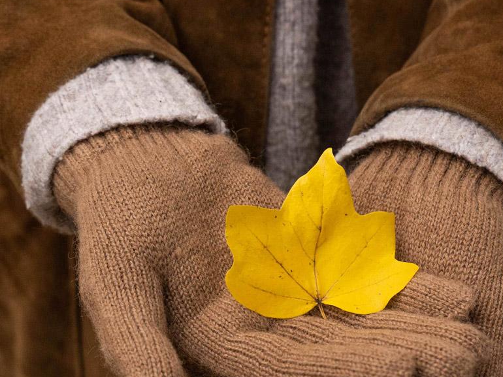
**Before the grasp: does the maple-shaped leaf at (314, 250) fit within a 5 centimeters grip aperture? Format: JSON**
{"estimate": false}

